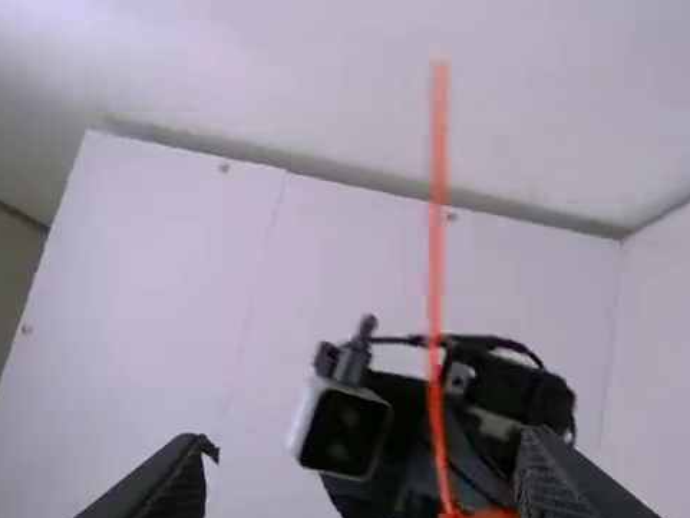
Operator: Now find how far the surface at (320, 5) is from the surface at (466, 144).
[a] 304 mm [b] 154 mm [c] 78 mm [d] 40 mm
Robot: a
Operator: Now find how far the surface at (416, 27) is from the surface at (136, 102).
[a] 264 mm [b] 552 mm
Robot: b
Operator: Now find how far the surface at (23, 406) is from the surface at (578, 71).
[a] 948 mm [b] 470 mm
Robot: a
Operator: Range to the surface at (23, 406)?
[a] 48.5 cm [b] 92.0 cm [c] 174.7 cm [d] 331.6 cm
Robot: b
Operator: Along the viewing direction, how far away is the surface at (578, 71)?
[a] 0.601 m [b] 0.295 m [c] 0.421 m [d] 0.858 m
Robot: a
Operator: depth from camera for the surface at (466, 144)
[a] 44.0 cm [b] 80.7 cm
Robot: b
